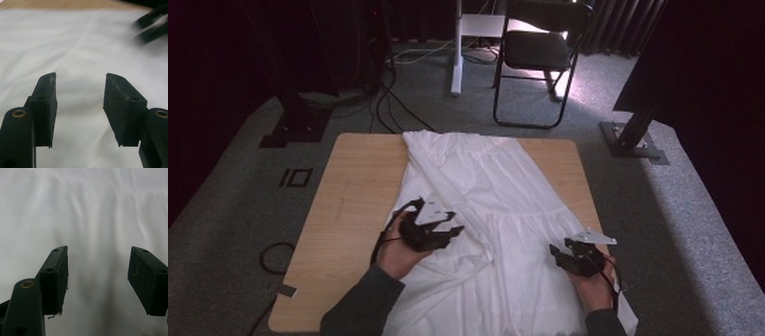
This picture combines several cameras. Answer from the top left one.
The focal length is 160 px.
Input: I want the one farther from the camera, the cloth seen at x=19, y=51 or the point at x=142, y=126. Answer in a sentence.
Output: The cloth seen at x=19, y=51 is further away.
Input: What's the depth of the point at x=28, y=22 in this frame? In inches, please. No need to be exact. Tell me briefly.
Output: Depth: 16 inches.
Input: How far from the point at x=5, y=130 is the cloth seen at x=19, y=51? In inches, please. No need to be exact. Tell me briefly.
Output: approx 12 inches
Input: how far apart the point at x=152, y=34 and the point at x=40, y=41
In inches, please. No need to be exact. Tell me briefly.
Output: 9 inches or so.
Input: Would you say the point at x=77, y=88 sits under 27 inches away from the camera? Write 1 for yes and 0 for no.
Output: 1
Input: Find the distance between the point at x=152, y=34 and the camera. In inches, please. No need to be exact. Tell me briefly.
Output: Maybe 13 inches.
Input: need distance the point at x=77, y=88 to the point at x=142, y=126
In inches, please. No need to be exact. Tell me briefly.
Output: Estimated: 8 inches.
